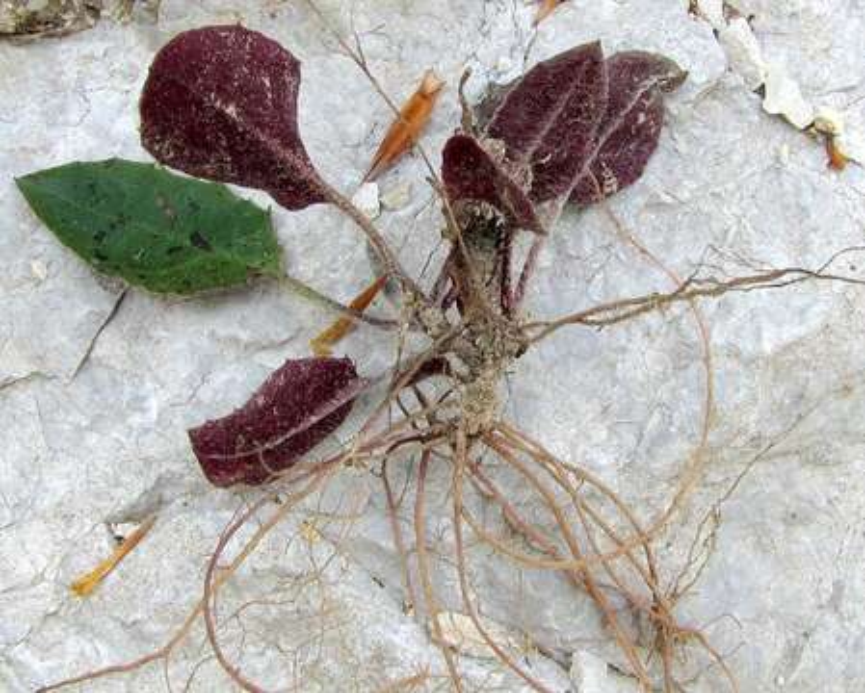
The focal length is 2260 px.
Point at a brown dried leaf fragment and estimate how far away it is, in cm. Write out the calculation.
Pixel: (407, 126)
Endpoints: (365, 181), (438, 77)
Size in the image = √((438 - 365)² + (181 - 77)²) = 127 px
Real size ≈ 2.4 cm
Depth = focal length × real size / size in the image = 2260 × 2.4 / 127 = 42.7 cm
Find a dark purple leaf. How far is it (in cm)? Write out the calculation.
Pixel: (230, 112)
Endpoints: (164, 47), (324, 201)
Size in the image = √((324 - 164)² + (201 - 47)²) = 222 px
Real size ≈ 3.9 cm
Depth = focal length × real size / size in the image = 2260 × 3.9 / 222 = 39.7 cm
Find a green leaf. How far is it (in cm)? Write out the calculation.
Pixel: (155, 226)
Endpoints: (18, 185), (280, 262)
Size in the image = √((280 - 18)² + (262 - 185)²) = 273 px
Real size ≈ 5.0 cm
Depth = focal length × real size / size in the image = 2260 × 5.0 / 273 = 41.4 cm
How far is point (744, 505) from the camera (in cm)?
42.9
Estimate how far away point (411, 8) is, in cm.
44.2
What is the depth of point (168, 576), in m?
0.42
